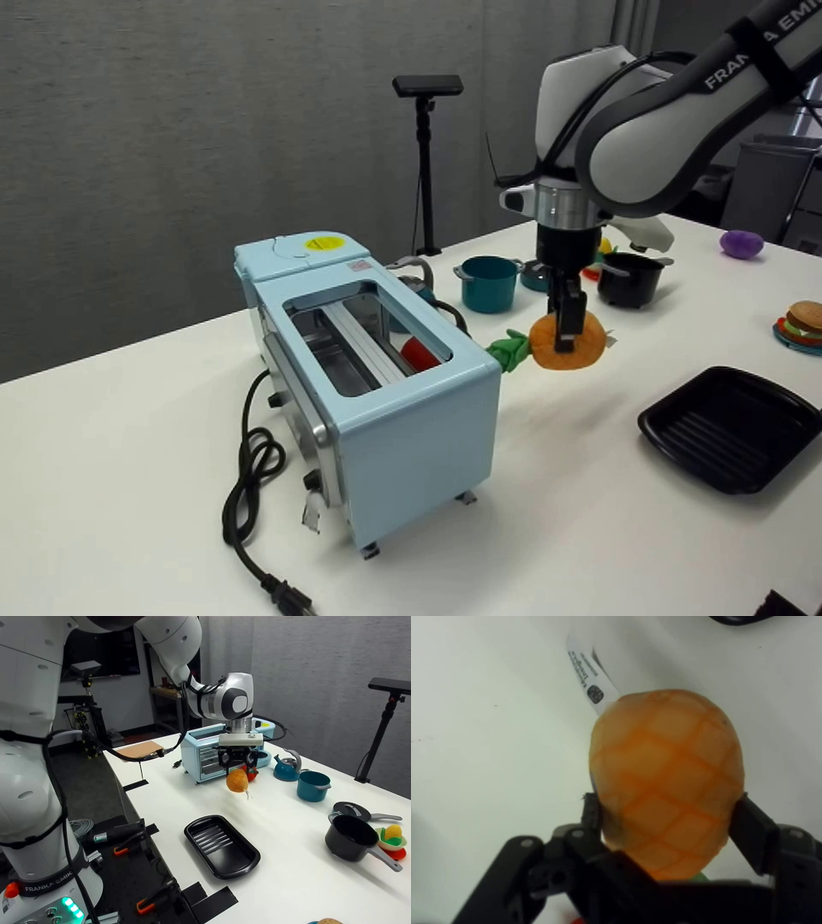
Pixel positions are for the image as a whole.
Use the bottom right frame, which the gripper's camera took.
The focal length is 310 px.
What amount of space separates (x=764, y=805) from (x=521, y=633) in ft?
0.860

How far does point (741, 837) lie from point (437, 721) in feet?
0.847

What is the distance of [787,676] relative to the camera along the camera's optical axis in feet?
0.878

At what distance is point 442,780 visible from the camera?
11.23 inches

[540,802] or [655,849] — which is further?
[540,802]

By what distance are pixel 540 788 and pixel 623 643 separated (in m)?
0.146

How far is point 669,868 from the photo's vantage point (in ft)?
0.493

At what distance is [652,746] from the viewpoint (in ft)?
0.446

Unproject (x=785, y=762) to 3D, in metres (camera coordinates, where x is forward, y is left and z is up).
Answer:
(0.286, -0.150, 0.006)

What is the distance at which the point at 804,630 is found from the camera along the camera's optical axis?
0.850 feet

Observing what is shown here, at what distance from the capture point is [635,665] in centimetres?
26.3

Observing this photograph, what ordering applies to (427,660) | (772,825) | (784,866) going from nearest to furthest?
(784,866) < (772,825) < (427,660)

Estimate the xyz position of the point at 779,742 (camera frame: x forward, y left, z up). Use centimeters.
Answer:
(28.1, -14.3, 2.4)

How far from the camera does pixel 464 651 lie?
0.841 feet

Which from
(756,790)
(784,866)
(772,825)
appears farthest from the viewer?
(756,790)

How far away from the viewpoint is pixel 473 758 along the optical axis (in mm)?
280

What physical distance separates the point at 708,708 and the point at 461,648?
0.215 meters

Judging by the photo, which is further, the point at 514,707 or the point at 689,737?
the point at 514,707

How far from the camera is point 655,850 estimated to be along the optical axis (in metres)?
0.146

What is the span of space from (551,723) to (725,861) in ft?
0.703

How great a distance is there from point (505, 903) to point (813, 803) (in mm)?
299

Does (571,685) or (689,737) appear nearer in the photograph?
(689,737)

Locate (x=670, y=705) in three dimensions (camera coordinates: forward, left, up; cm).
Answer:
(14.3, -2.4, 2.9)
